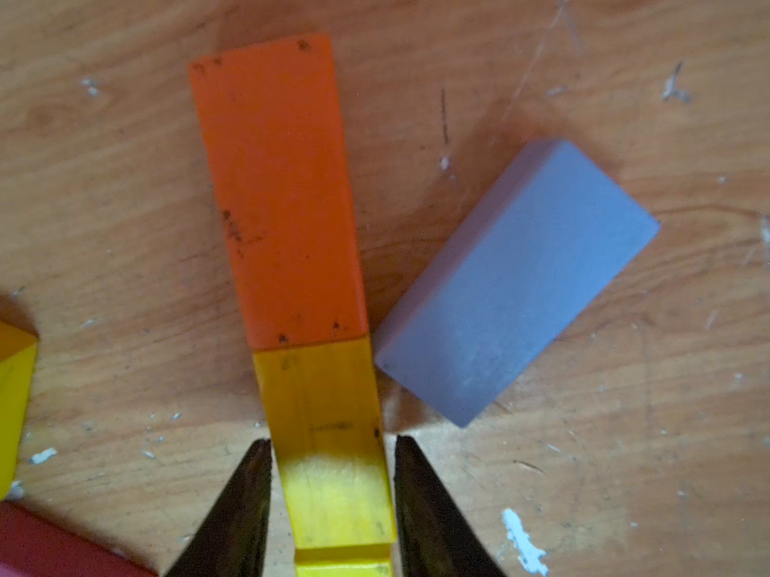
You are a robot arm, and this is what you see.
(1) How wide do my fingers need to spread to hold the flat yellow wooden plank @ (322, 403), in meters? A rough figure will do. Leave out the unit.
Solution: 0.03
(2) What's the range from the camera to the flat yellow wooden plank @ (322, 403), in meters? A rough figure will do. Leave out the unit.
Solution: 0.09
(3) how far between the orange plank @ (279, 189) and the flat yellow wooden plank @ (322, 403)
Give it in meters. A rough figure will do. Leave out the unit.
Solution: 0.05
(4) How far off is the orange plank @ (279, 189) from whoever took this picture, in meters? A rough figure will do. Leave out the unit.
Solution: 0.07
